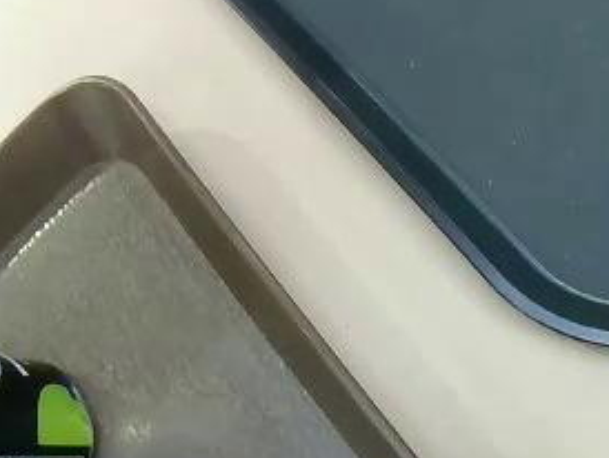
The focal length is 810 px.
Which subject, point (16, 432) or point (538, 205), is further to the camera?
point (538, 205)

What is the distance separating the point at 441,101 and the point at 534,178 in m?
0.041

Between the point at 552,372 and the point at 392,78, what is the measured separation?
0.363 ft

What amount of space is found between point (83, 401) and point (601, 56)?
0.212 metres

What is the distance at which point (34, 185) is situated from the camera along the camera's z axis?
294mm

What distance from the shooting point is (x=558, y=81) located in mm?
253

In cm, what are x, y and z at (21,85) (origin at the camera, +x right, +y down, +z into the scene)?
(-11.8, -6.1, 32.0)

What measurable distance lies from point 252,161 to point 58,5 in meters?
0.121

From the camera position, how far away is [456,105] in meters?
0.261

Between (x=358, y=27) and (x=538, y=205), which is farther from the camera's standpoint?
(x=358, y=27)

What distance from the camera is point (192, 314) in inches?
10.58

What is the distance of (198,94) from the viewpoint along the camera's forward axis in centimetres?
29.2

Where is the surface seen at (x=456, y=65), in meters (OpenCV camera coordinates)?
(0.050, -0.055, 0.264)

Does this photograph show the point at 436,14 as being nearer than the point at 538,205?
No

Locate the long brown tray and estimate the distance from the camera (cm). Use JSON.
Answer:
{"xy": [254, 414], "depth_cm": 25.4}

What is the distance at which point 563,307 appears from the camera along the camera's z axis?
0.771 feet

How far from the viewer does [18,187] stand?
29.2 cm

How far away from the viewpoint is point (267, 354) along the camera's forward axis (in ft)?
0.845
